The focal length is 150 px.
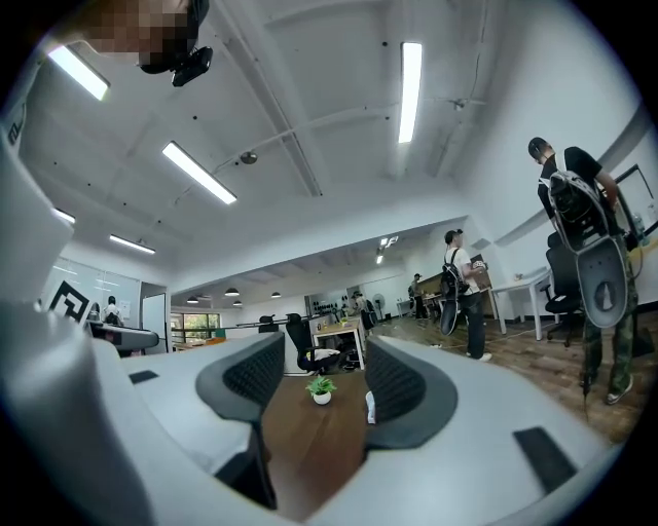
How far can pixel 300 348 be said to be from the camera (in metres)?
2.067

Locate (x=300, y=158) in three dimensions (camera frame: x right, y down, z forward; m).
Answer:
(-0.429, -1.691, 2.305)

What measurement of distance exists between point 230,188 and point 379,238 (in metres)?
3.167

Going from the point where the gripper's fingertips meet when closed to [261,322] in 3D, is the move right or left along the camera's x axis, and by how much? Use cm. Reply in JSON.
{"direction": "left", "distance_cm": 118.2}

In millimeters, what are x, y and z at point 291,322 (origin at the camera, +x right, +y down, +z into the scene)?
(-524, 932, 2202)

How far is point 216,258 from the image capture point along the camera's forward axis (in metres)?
3.533

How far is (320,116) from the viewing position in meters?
1.716

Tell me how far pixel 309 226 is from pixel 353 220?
0.856 meters

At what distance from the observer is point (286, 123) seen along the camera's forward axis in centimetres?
162.2

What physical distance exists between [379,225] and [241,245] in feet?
10.090

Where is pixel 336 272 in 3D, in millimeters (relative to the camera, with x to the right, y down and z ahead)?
(354, 447, 5365)

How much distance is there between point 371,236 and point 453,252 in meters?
1.362

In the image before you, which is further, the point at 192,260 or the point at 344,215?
the point at 192,260

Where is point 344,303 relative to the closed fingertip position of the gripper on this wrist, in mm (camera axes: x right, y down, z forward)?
(620, 1403, 4932)

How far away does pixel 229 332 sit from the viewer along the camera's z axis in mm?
2811

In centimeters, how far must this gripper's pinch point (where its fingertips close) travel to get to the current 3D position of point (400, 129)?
227.1

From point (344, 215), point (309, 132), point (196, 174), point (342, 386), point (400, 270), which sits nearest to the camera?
point (342, 386)

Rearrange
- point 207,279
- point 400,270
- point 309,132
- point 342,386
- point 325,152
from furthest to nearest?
point 400,270 → point 207,279 → point 325,152 → point 309,132 → point 342,386

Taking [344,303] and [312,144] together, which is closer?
[312,144]

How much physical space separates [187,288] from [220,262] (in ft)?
5.389

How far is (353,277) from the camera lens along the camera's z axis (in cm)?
520.0

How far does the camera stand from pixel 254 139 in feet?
6.285

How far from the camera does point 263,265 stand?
3.092 m

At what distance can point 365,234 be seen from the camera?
271.7 cm

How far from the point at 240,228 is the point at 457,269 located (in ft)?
14.080

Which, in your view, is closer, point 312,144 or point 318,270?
point 312,144

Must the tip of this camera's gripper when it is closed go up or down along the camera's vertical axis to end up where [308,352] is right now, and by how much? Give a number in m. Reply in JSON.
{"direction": "down", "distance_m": 1.337}
